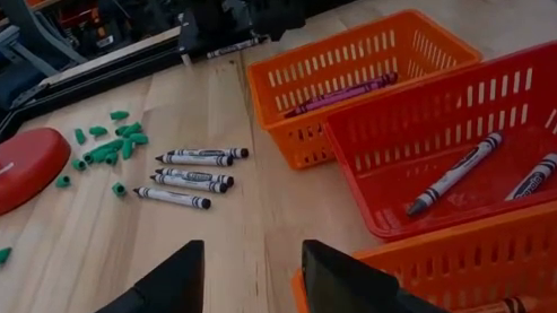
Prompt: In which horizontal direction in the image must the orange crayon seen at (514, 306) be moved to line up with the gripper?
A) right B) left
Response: B)

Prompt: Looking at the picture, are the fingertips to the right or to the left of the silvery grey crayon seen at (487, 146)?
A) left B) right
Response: A)

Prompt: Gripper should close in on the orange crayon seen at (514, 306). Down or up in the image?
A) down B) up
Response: A)

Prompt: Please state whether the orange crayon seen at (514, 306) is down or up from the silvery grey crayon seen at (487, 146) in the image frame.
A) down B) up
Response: A)

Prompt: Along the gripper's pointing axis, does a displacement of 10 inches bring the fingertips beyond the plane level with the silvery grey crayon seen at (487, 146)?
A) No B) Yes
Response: B)

